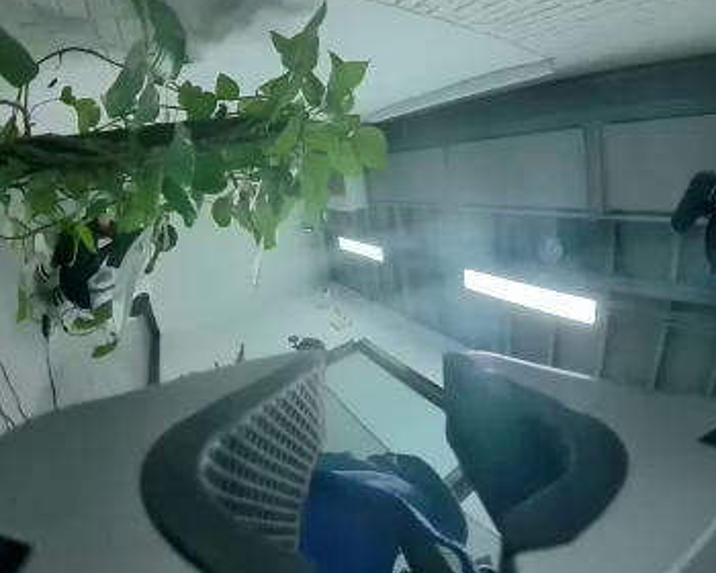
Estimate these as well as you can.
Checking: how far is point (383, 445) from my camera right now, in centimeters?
281.9 cm.
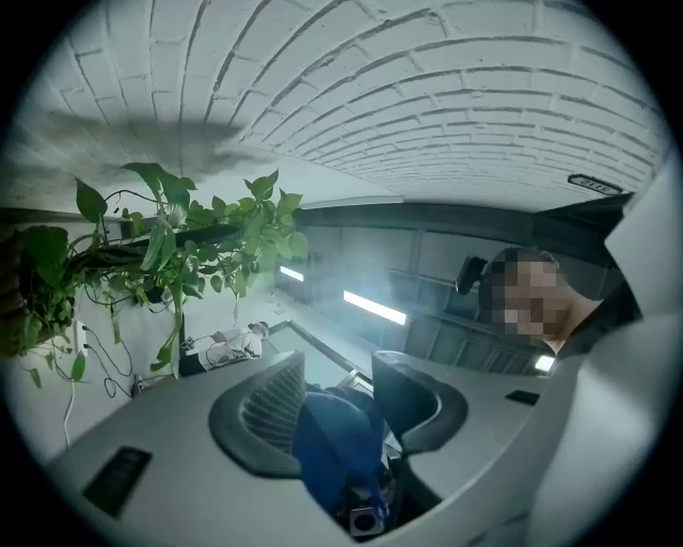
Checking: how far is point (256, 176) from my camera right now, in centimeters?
82.1 cm.
